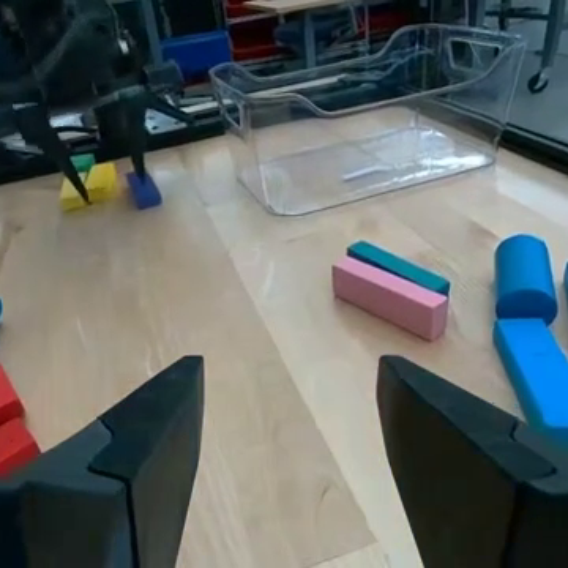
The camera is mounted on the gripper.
If this photo were flipped horizontally, left to right, would the blue cylinder seen at (526,284) be on the left or right side of the pink bar seen at (371,289)? Left.
To pass between the teal bar seen at (368,253) and the blue cylinder seen at (526,284) without going around either, which side of the teal bar seen at (368,253) should the fingers skim past, left or right? Right.
Suppose the lens is sharp at the distance of the blue bar block seen at (560,412). Is the teal bar seen at (368,253) blurry from being behind the focus or in front of the focus? Behind the focus.
In a Ken Burns effect going from the pink bar seen at (371,289) to the blue bar block seen at (560,412), does the view drift right or left? Right.
If the picture were reflected across its vertical centre line, is the teal bar seen at (368,253) then to the right or left of the blue bar block seen at (560,412)? Right.
